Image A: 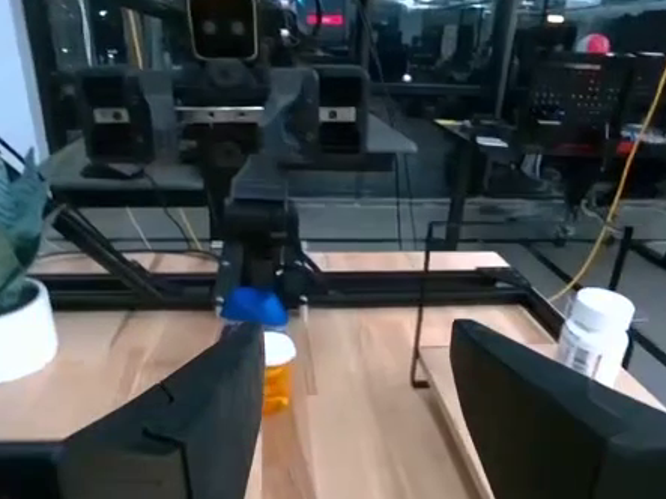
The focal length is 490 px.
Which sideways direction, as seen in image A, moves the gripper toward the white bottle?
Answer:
right
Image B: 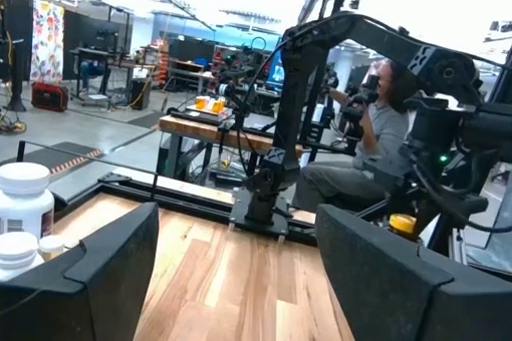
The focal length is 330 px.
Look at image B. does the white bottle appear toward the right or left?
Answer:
left
